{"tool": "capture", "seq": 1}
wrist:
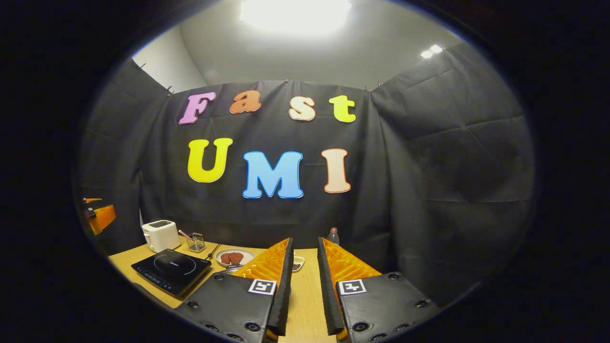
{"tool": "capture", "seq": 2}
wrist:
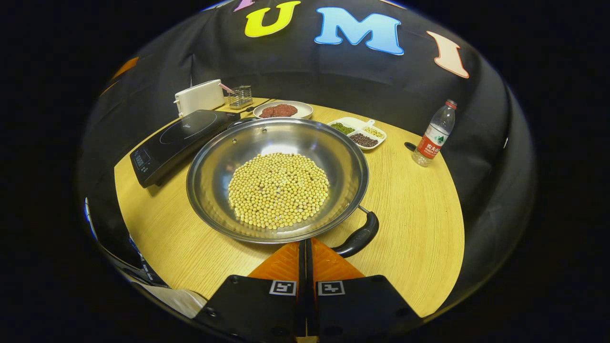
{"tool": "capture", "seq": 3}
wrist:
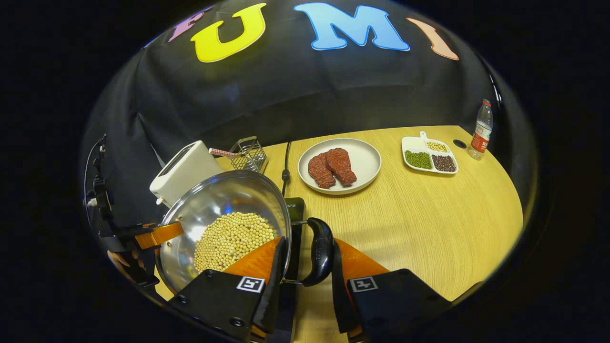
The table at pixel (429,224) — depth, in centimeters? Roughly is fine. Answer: ~21 centimeters
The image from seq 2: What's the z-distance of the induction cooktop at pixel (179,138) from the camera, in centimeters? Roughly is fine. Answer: ~28 centimeters
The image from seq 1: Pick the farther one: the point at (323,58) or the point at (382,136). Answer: The point at (323,58)
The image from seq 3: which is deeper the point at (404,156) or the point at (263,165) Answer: The point at (263,165)
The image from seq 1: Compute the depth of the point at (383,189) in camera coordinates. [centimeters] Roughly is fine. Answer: ~91 centimeters
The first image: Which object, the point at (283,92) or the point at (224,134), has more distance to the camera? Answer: The point at (283,92)
